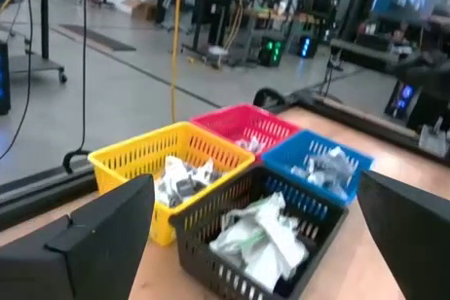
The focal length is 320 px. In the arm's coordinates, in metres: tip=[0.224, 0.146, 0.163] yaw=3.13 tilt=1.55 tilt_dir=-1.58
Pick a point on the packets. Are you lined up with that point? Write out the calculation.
Packets: pixel (256, 233)
Spot straight below the gripper: below the image
Error right in the image ~ 0.047 m
Error up in the image ~ 0.142 m
Image right, in the arm's axes = (cos(yaw), sin(yaw)) = (cos(3.13), sin(3.13)) = (-1.000, 0.012)
Image up, in the arm's axes = (-sin(yaw), cos(yaw)) = (-0.012, -1.000)
Move = error right * image right + error up * image up = 0.047 * (-1.000, 0.012) + 0.142 * (-0.012, -1.000) = (-0.049, -0.141) m
Goal = tip + move = (0.224, 0.146) + (-0.049, -0.141) = (0.175, 0.005) m
Distance to move = sqrt((-0.049)**2 + (-0.141)**2) = 0.149 m
Lined up (within 0.02 m)? 0.149 >= 0.02, so no
